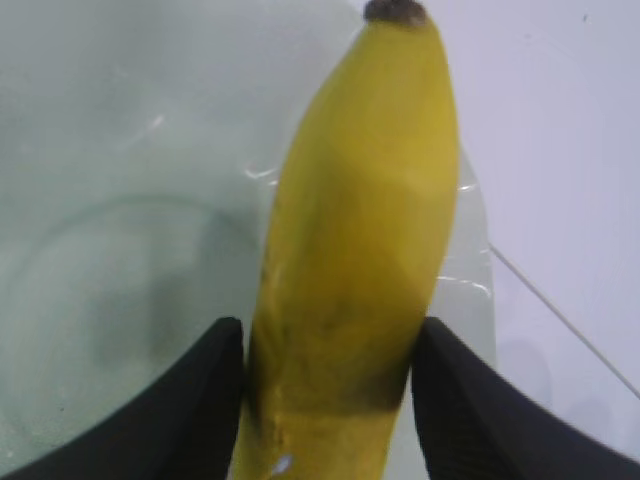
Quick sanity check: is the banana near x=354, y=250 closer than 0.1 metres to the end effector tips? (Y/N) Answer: Y.
